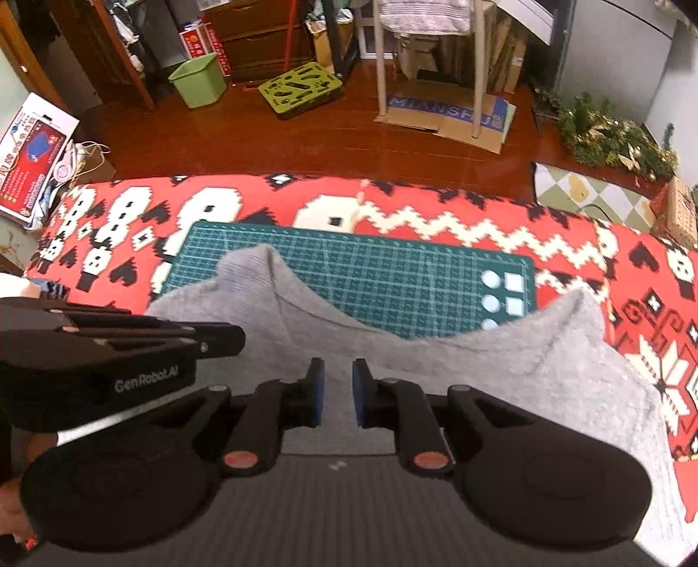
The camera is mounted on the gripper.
Question: Of the surface at (277, 365) and the surface at (538, 92), which lies nearer to the camera?
Answer: I'd say the surface at (277, 365).

Question: Please determine how far apart the surface at (241, 49) and the surface at (277, 365) are. (in inches)
Answer: I'd say 67 in.

Question: Guess how far the surface at (317, 329) is from the lens. (in inches)
Answer: About 8 in from the camera.

